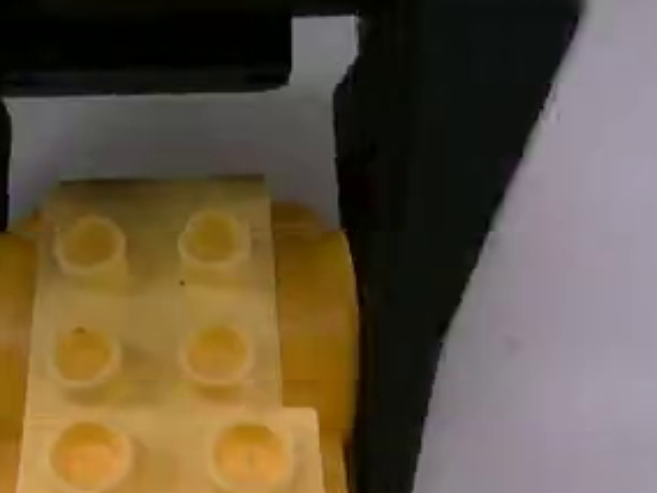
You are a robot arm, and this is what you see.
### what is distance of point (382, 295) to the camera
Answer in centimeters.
11.2

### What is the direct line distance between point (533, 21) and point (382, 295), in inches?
1.4

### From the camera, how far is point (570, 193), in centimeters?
18.1

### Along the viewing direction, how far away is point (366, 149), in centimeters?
12.1

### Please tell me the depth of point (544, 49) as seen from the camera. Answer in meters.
0.106

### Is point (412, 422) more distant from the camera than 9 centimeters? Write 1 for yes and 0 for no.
1

